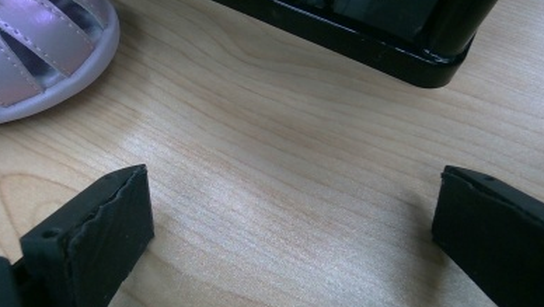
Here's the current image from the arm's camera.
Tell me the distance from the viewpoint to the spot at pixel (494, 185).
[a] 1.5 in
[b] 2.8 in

[b] 2.8 in

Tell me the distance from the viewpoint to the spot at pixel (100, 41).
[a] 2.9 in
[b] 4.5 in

[b] 4.5 in

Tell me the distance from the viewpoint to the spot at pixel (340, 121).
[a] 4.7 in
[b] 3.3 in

[a] 4.7 in

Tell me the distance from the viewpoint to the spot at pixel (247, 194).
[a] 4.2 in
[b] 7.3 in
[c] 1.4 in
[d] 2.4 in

[a] 4.2 in

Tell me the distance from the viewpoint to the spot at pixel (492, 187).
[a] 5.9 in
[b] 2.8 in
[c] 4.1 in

[b] 2.8 in

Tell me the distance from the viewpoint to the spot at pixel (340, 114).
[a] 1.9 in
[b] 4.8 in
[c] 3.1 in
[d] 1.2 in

[b] 4.8 in

